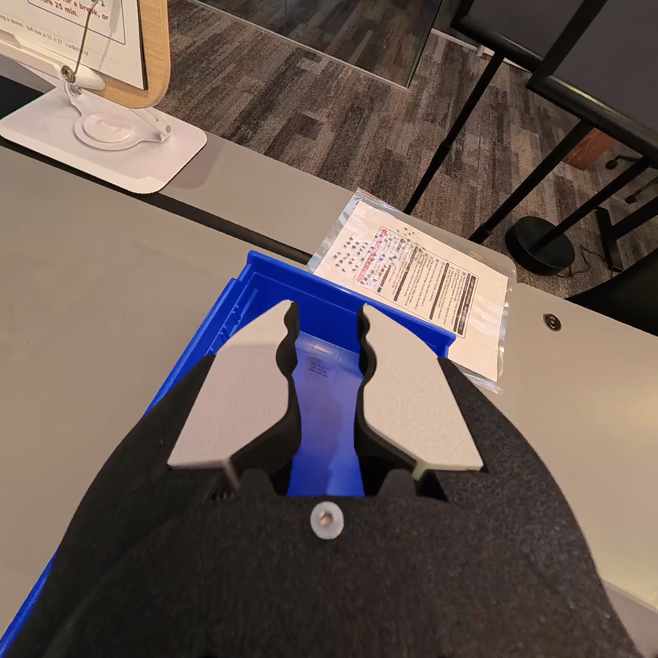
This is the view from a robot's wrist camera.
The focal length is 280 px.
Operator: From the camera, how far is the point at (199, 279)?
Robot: 34.3 centimetres, roughly.
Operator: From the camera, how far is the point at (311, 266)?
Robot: 38.5 centimetres, roughly.
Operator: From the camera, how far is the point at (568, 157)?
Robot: 210.3 centimetres, roughly.
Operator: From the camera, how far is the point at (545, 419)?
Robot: 38.3 centimetres, roughly.
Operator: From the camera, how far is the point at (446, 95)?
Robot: 221.4 centimetres, roughly.
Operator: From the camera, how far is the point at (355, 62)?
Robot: 213.8 centimetres, roughly.
